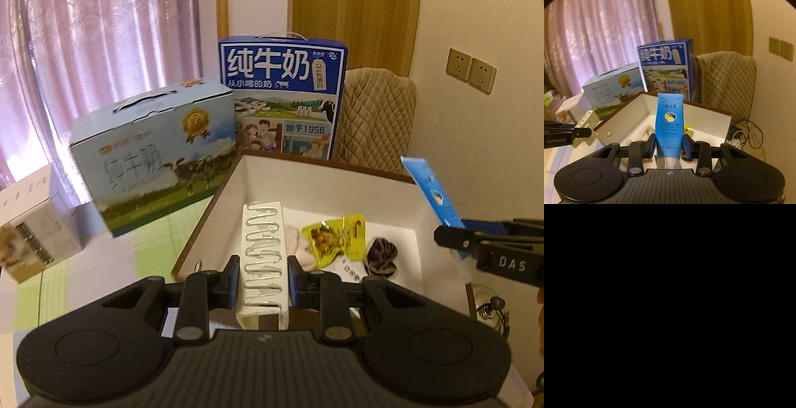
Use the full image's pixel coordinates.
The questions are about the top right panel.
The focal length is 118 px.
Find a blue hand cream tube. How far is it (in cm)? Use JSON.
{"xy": [670, 121], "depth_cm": 15.0}
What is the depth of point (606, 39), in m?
1.057
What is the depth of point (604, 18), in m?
0.898
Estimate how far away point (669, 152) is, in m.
0.127
